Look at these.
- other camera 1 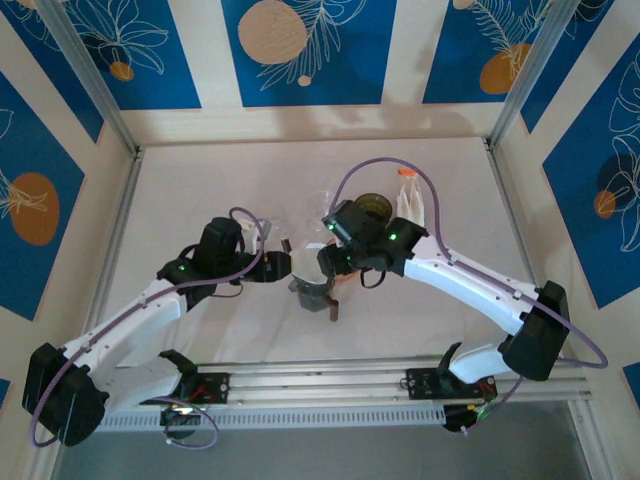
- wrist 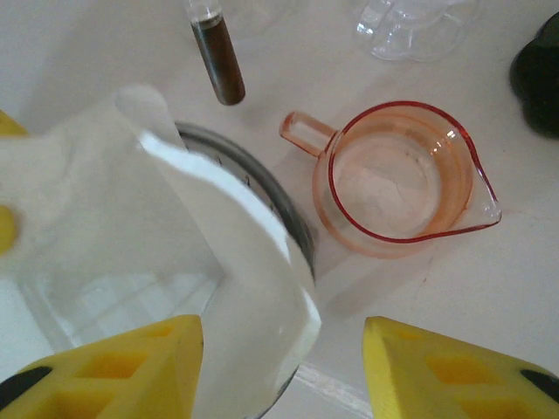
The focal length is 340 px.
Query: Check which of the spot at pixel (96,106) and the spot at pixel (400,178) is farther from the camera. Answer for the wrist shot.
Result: The spot at pixel (96,106).
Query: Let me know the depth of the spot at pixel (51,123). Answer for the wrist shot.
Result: 31.5 centimetres.
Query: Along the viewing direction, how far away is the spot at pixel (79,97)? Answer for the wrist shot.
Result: 31.1 centimetres.
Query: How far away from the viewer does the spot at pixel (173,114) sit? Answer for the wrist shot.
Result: 29.4 centimetres.
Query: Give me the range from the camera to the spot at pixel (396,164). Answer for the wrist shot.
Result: 26.0 centimetres.
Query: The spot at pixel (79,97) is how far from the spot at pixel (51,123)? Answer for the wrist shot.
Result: 3.7 centimetres.
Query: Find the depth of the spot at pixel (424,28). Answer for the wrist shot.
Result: 26.0 centimetres.
